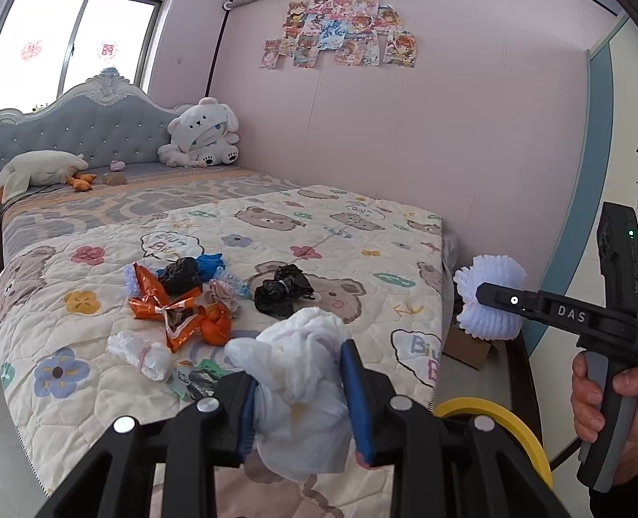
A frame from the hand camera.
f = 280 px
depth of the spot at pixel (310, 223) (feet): 3
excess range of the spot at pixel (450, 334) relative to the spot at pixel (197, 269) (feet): 3
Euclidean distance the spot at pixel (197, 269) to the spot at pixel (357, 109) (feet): 5
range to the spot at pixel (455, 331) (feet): 5
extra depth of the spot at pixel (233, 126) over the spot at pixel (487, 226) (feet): 2
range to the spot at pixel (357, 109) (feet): 6
